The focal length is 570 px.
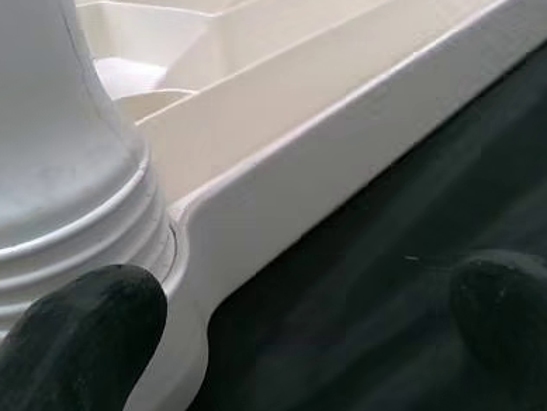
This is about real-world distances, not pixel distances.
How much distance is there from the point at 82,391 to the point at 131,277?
24 mm

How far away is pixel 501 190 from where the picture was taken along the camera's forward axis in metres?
0.199

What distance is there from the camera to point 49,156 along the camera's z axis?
9.9 centimetres

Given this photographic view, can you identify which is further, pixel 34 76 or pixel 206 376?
pixel 206 376

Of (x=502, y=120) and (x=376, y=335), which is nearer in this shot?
(x=376, y=335)

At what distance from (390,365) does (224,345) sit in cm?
4.4

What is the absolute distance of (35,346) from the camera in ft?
0.220

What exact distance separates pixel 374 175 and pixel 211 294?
0.077m

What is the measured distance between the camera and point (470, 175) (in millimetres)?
206

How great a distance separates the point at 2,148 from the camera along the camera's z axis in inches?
3.80

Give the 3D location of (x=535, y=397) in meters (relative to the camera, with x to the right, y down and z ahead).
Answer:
(0.036, 0.026, 0.077)

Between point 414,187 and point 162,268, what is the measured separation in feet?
0.366

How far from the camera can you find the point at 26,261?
9.8 centimetres

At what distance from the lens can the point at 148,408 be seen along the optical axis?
12.1 centimetres

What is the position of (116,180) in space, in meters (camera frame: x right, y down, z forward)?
(-0.029, -0.005, 0.104)

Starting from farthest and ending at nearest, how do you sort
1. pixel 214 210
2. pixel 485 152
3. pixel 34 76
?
pixel 485 152 → pixel 214 210 → pixel 34 76

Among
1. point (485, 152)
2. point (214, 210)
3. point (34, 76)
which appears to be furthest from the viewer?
point (485, 152)

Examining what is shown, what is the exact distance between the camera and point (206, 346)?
0.139m

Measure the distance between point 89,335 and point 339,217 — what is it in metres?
0.127

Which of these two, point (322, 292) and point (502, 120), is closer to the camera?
point (322, 292)

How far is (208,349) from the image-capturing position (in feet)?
0.493

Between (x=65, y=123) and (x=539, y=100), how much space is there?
8.33 inches

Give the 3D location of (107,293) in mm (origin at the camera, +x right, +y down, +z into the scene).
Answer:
(-24, 13, 82)
